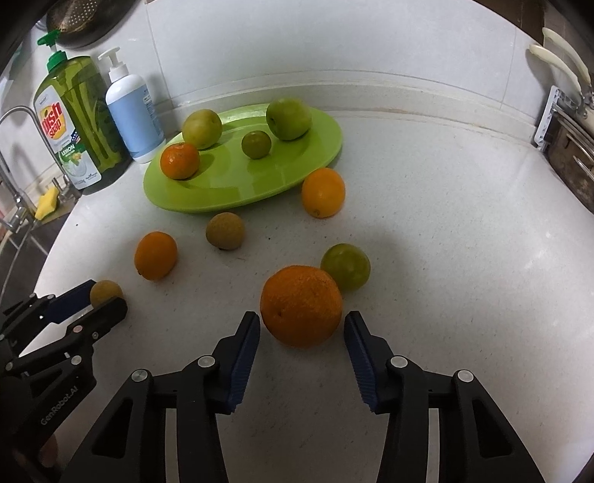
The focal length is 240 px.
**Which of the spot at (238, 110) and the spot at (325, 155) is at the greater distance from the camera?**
the spot at (238, 110)

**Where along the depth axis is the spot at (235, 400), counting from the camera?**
6.2 cm

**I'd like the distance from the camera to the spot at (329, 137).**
21.8 cm

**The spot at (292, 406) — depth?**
9.9 cm

